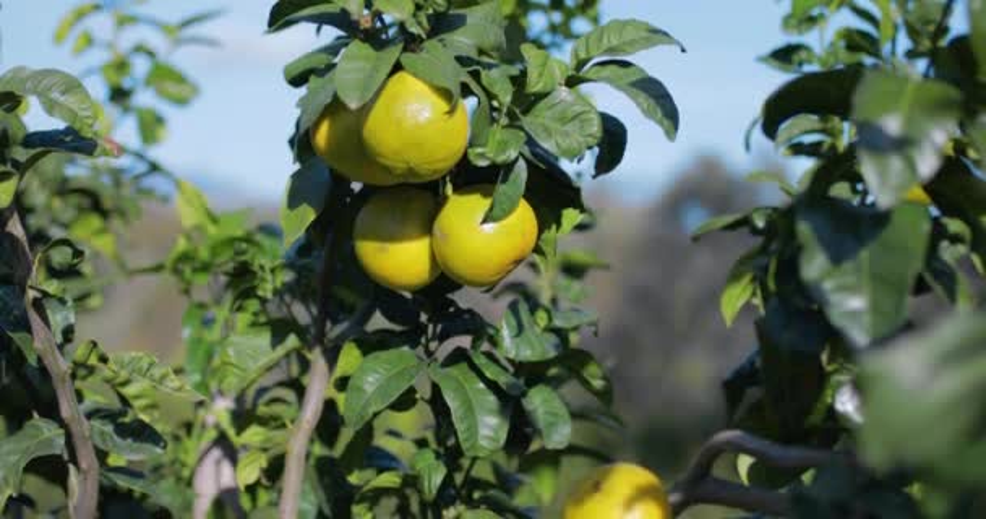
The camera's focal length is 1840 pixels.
Before I do anything, I need to know how wide the yellow citrus fruit at x=415, y=128 is. Answer in feet. Digits only.
0.3
real length of the cluster of fruit at x=409, y=210 (feet)? Digits only.
0.6
What's the depth of the yellow citrus fruit at x=415, y=128 in this frame (feet)? Digits only.
4.7
Is the green leaf at x=861, y=263 or is the cluster of fruit at x=409, y=210 the farther one from the camera?
cluster of fruit
